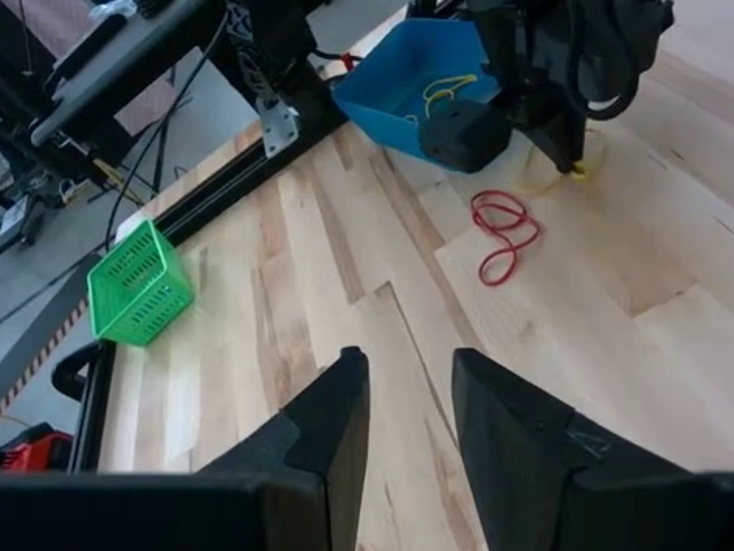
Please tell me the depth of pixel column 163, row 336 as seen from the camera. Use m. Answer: 0.58 meters
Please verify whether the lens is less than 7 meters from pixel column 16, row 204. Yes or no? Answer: yes
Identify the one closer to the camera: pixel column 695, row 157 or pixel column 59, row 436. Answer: pixel column 695, row 157
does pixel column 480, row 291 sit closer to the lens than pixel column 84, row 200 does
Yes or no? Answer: yes
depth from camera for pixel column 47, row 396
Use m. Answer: 2.44 meters
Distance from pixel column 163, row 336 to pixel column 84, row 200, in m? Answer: 3.82 meters
